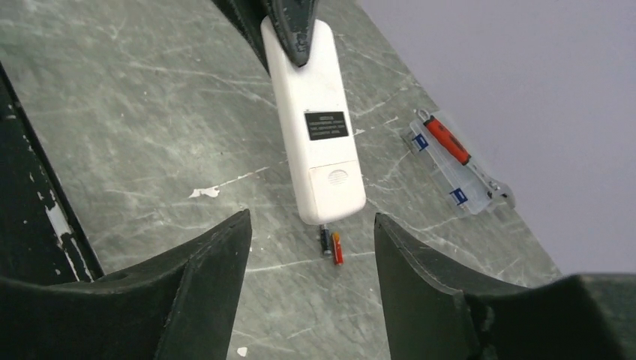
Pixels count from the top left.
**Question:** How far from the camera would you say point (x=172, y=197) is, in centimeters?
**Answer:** 36.1 centimeters

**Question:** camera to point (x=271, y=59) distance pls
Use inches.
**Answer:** 7.7 inches

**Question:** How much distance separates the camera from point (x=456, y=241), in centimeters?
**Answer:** 56.4 centimeters

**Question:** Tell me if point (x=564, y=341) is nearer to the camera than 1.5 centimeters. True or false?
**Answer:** false

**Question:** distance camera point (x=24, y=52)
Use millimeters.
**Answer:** 357 millimeters

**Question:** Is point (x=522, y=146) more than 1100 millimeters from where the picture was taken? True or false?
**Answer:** false

